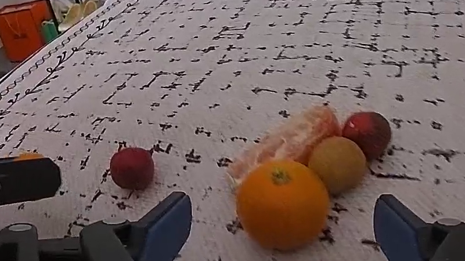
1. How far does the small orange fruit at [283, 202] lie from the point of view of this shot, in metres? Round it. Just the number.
0.16
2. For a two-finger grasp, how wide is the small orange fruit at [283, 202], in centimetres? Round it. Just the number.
4
